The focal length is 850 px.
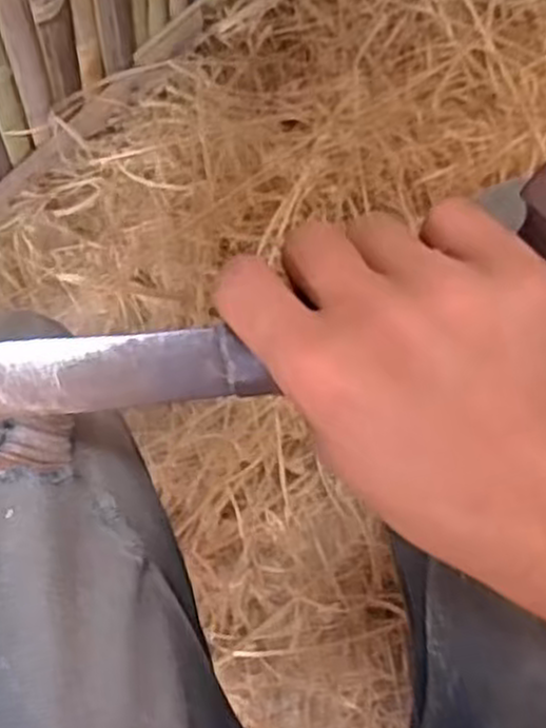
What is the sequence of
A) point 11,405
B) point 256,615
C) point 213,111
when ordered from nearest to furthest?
point 11,405
point 256,615
point 213,111

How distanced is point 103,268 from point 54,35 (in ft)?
0.68

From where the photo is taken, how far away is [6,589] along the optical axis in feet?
1.09

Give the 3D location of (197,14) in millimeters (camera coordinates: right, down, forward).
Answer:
(-79, -341, 867)

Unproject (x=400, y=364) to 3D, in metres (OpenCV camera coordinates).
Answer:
(0.036, 0.001, 0.262)

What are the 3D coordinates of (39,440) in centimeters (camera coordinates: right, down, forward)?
(-9.8, 3.2, 34.4)

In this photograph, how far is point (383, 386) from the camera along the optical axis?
0.863ft

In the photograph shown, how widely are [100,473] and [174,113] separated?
57.7 cm

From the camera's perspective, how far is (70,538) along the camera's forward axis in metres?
0.34

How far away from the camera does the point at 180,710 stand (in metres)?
0.36

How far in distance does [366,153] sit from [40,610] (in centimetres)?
60.2

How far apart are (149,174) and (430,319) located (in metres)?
0.63

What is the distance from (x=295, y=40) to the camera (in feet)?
3.02

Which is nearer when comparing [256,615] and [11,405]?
[11,405]

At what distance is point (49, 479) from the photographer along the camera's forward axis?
342 millimetres

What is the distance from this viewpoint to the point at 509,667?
1.096ft

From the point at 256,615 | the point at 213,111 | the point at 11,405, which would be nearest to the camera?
the point at 11,405

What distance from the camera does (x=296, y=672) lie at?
0.72 meters

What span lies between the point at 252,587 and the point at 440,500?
19.56 inches

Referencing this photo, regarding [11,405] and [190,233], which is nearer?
[11,405]

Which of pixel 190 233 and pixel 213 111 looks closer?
pixel 190 233

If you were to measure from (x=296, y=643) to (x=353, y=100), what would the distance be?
48.7cm

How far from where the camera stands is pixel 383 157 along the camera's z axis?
83.1cm
